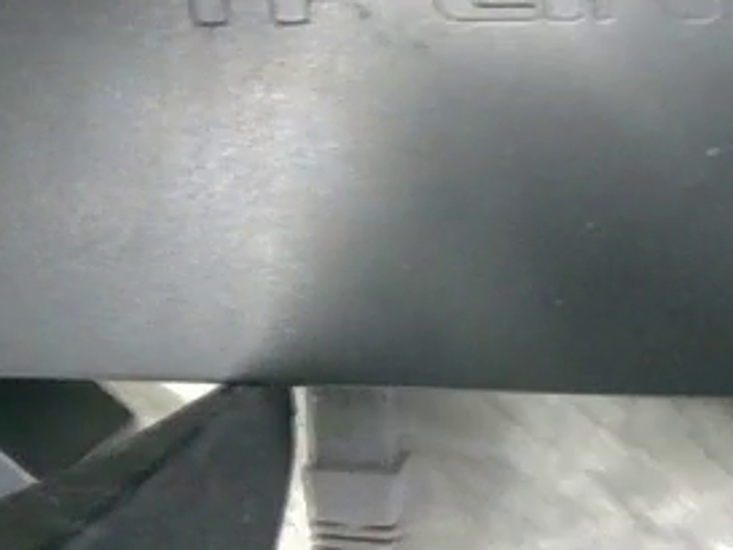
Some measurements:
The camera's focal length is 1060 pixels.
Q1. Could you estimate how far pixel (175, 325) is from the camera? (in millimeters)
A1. 136 mm

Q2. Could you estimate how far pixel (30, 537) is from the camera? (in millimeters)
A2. 92 mm

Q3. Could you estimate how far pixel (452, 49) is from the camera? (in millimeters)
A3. 118 mm

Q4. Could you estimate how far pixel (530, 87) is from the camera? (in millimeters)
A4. 116 mm

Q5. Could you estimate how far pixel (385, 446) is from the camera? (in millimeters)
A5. 154 mm

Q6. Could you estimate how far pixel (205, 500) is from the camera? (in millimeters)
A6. 116 mm

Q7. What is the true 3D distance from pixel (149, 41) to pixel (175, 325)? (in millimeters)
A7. 34 mm

